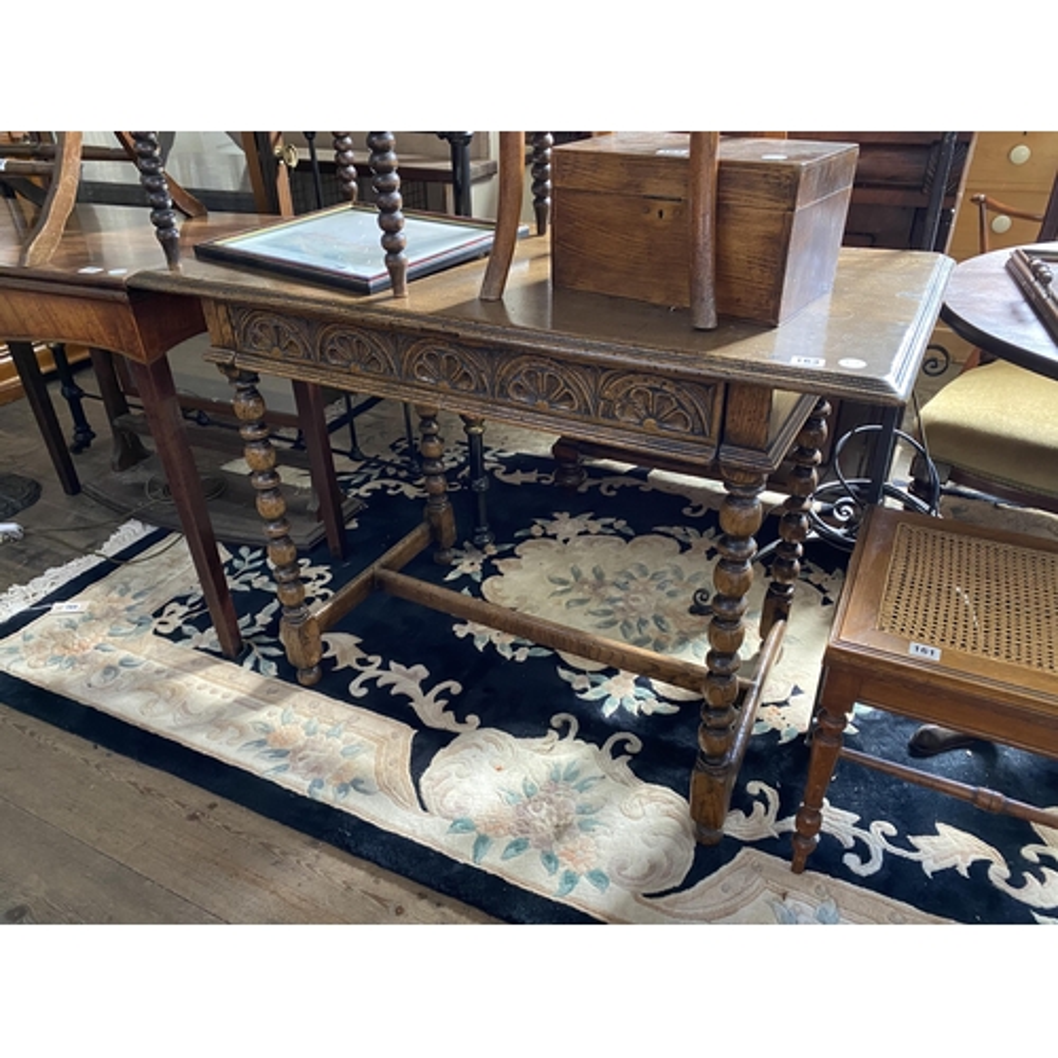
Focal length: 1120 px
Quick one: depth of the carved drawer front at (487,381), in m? 1.507 meters
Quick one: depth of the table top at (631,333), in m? 1.386 meters
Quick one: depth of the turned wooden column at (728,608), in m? 1.520 meters
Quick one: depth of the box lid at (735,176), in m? 1.320 meters
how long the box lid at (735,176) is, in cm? 36.9 centimeters
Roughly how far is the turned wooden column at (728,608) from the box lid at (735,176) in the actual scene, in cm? 56.0 centimeters
